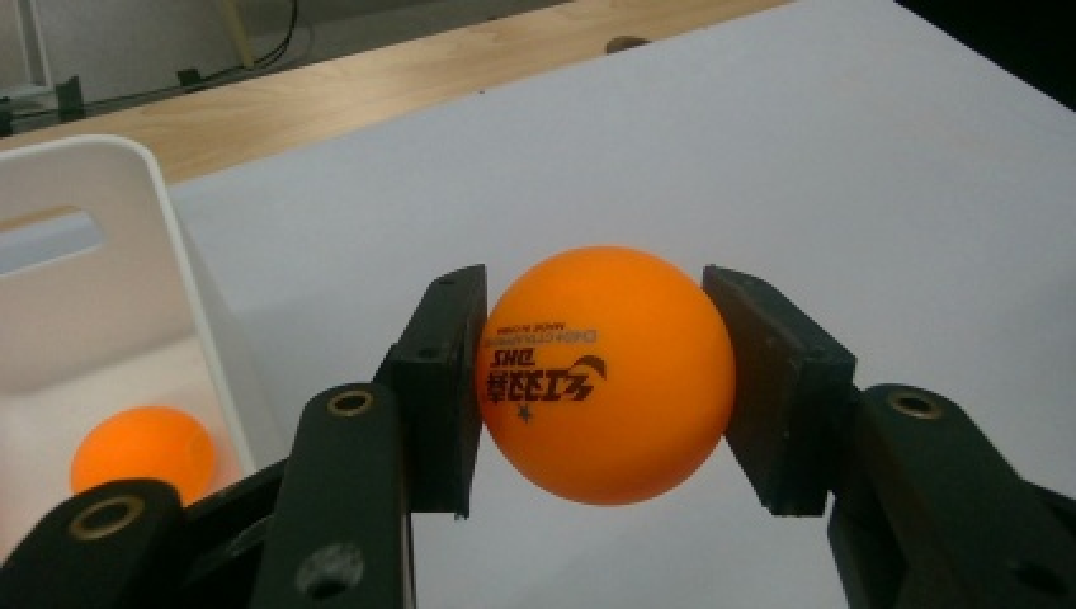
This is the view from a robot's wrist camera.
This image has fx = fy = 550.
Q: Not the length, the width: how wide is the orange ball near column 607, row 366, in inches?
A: Approximately 1.6 inches
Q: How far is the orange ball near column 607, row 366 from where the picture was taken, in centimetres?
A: Approximately 7.9 centimetres
